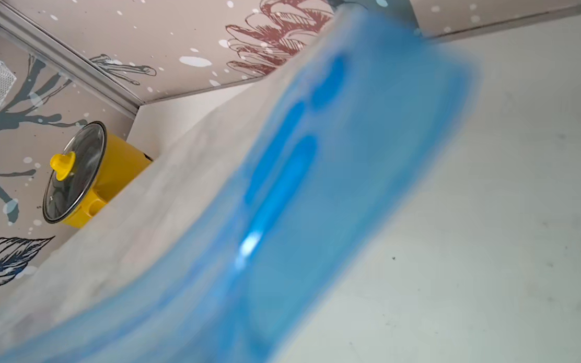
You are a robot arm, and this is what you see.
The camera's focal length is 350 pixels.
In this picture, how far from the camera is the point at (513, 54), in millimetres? 377 mm.
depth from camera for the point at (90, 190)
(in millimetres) 487 mm.
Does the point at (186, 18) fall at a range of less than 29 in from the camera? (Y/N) Y.
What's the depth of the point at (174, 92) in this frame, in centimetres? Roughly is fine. 72 cm.
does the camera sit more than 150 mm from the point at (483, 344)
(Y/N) Y.
